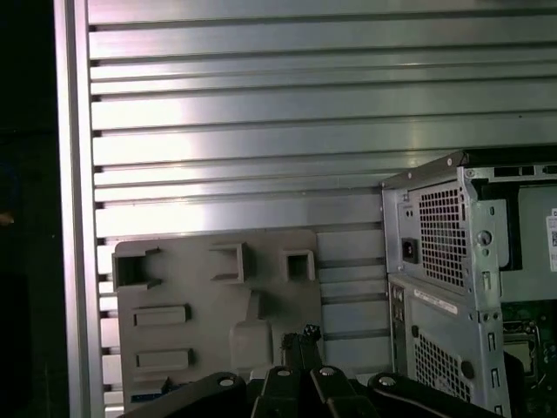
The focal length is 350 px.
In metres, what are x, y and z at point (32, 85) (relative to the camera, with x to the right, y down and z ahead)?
(-0.859, -0.449, 1.197)

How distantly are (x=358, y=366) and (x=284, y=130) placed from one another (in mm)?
274

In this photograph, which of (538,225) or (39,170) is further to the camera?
(39,170)

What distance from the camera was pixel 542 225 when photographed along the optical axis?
23.0 centimetres

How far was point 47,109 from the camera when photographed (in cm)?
119.5

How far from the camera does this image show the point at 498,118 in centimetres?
39.3

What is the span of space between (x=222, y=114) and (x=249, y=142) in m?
0.043

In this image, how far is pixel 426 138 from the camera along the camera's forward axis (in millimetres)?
388

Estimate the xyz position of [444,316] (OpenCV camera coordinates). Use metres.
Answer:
(0.124, 0.076, 0.254)

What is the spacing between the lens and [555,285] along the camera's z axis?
22.9 centimetres

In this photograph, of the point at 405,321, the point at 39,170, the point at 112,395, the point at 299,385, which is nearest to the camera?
the point at 299,385

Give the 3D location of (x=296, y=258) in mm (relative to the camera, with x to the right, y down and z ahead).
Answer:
(20, 46, 361)

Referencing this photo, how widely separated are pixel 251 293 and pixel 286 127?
184mm

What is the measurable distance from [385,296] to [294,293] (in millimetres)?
103

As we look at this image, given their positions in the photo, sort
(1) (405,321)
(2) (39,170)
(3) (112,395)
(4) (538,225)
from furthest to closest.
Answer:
1. (2) (39,170)
2. (3) (112,395)
3. (1) (405,321)
4. (4) (538,225)

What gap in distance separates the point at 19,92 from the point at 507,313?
151.5 centimetres

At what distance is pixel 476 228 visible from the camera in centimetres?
21.4

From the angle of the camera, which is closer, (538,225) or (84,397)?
(538,225)

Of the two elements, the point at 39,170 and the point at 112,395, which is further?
the point at 39,170

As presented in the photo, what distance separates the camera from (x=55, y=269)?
1.171m

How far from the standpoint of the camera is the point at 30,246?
1174 mm

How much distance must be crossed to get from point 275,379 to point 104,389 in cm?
34.9

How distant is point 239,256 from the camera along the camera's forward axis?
33.5 centimetres
